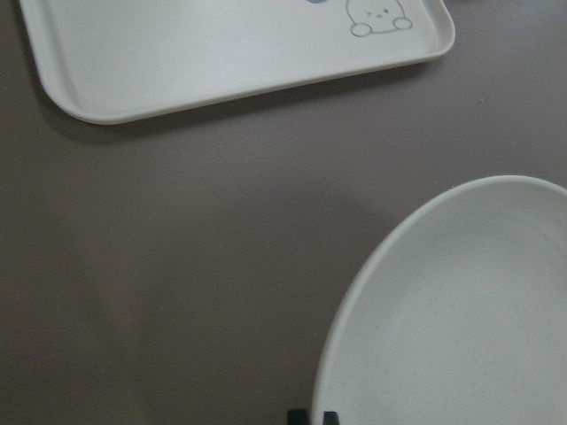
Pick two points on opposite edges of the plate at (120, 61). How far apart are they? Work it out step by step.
True span ≈ 26.1 cm
Opposite edges: (35, 61), (414, 61)
Apparent span = 414 − 35 = 379 px
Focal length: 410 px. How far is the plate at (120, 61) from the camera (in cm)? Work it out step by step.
Distance from the camera = focal length × true span / apparent span = 410 × 26.1 / 379 = 28.2 cm
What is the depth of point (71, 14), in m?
0.259
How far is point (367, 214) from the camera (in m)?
0.275
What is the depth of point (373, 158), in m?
0.290
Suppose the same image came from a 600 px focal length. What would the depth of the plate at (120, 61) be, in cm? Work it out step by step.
Distance from the camera = focal length × true span / apparent span = 600 × 26.1 / 379 = 41.3 cm
